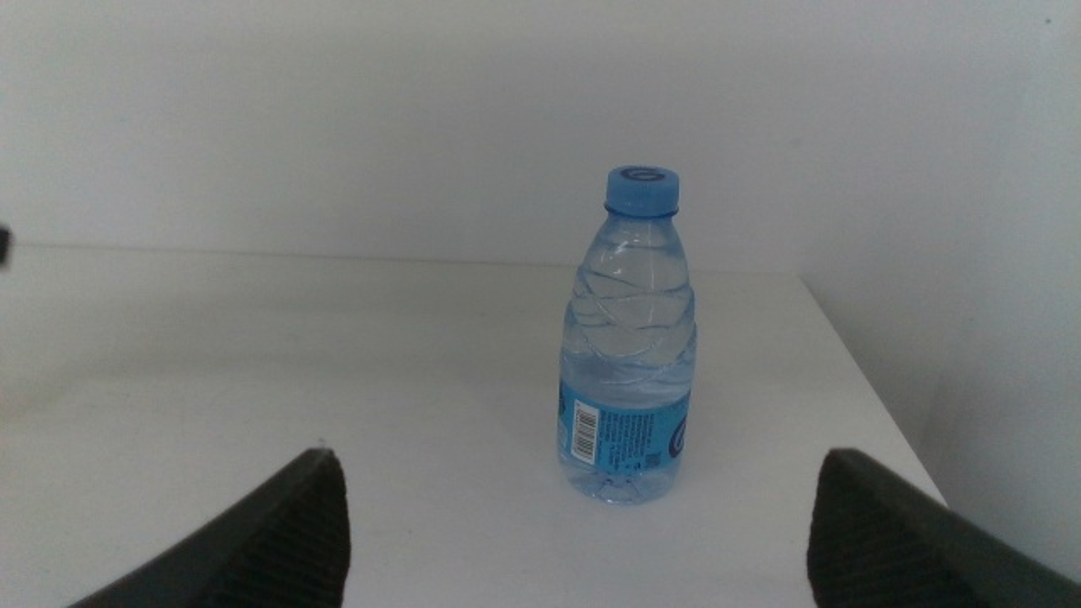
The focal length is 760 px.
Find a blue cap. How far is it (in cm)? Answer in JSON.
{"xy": [644, 186], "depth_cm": 32.5}
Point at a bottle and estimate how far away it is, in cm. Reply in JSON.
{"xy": [629, 321], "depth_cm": 34.5}
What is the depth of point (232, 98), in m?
0.583
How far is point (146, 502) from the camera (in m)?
0.371
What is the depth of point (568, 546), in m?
0.353
